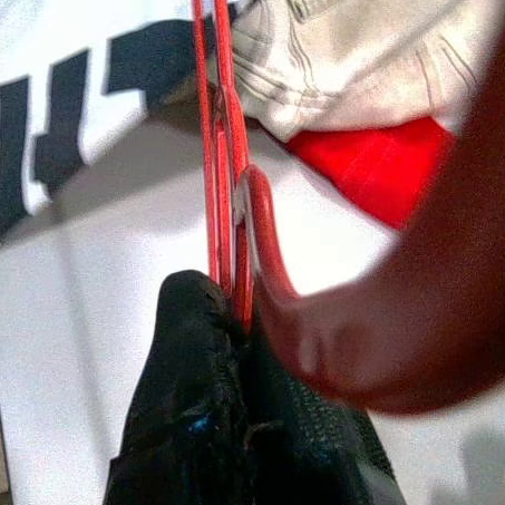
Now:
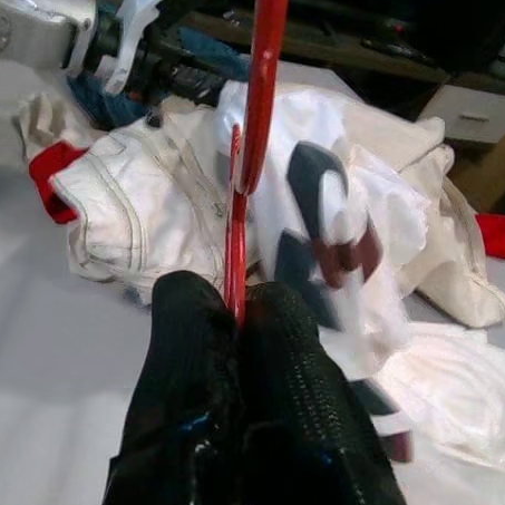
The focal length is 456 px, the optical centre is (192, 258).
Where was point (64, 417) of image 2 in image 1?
[157, 219]
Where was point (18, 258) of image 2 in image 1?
hidden
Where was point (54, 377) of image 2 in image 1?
[140, 183]
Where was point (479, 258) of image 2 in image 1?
out of view
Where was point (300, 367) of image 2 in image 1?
on the gripper
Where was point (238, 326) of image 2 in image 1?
on the gripper
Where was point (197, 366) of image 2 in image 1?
on the gripper
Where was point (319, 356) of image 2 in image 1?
on the gripper
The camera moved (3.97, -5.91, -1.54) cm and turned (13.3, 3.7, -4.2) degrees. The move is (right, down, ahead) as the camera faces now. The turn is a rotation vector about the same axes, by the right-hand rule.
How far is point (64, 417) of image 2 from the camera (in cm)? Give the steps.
In image 1: (157, 219)
Lens distortion: small
Without the rotation = (157, 219) rotated by (-13.3, -3.7, 4.2) degrees = (126, 322)
Shift in y = 322 - 417 = -95 px
Pixels from centre = 322 - 258 = 64 px
Depth = (focal length * move down - pixels from centre * move ahead) / shift = (456 * (-5.91) - 64 * (-1.54)) / (-95) = (-2694.96 - (-98.56)) / (-95) = -2596.4 / (-95) = 27.3 cm
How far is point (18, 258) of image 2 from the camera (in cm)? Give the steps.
In image 1: hidden, so can't triangulate
Estimated depth ≈ 34.3 cm
